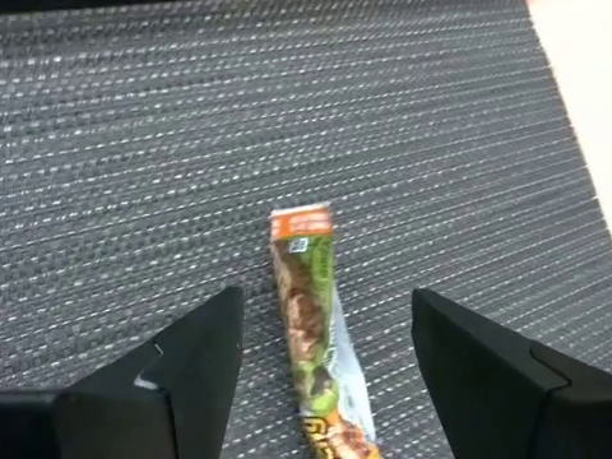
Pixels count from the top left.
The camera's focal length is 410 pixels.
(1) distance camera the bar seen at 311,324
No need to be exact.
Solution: 17 cm.
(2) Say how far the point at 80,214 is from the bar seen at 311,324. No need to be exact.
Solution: 11 cm.
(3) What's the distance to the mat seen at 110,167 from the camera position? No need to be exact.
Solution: 18 cm.
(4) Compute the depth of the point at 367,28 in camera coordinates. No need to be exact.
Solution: 24 cm.
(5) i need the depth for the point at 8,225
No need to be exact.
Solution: 17 cm.
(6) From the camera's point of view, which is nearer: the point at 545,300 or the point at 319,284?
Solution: The point at 319,284.
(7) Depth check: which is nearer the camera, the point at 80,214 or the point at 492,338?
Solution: The point at 492,338.
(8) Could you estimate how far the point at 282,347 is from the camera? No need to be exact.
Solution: 19 cm.
